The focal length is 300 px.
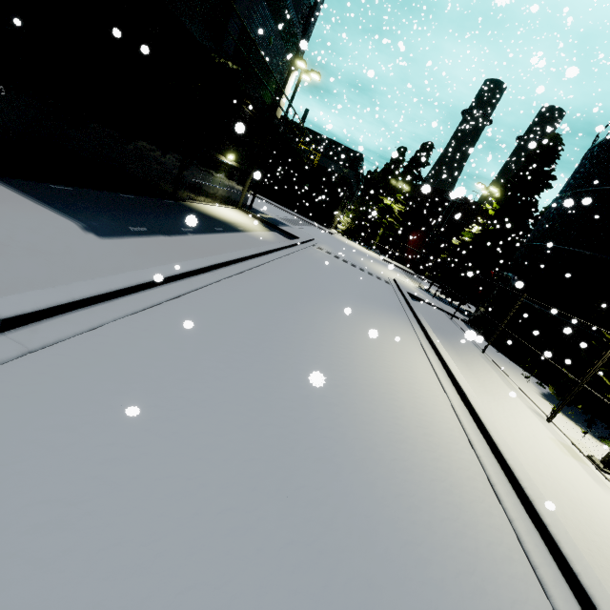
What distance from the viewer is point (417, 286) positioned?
96.1 ft

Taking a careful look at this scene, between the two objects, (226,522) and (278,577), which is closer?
(278,577)

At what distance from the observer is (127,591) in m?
2.06

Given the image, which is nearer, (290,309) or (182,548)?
(182,548)

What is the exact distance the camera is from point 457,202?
138 feet

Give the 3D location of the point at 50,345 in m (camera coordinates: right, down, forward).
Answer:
(-3.02, 0.48, 3.61)

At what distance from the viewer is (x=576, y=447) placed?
8047mm

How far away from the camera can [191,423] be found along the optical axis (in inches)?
138

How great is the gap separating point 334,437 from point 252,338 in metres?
2.46

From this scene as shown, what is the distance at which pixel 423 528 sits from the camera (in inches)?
143

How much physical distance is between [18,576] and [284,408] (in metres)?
2.99

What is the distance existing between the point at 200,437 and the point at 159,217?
9.16 m

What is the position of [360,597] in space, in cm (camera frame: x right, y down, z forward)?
(49, 256, 267)

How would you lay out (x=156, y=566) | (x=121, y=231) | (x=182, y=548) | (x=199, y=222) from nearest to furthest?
(x=156, y=566) < (x=182, y=548) < (x=121, y=231) < (x=199, y=222)

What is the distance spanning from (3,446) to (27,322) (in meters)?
1.73

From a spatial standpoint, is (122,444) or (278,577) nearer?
(278,577)

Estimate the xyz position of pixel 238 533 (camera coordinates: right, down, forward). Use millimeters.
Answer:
(-586, 2020, 2699)

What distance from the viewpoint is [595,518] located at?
18.3 ft

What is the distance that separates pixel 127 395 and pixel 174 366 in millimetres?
838

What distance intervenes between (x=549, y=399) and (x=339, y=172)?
3838 cm

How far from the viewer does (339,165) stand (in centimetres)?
4250

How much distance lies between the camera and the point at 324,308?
9883 millimetres

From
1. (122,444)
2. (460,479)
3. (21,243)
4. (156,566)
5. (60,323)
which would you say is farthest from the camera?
(21,243)
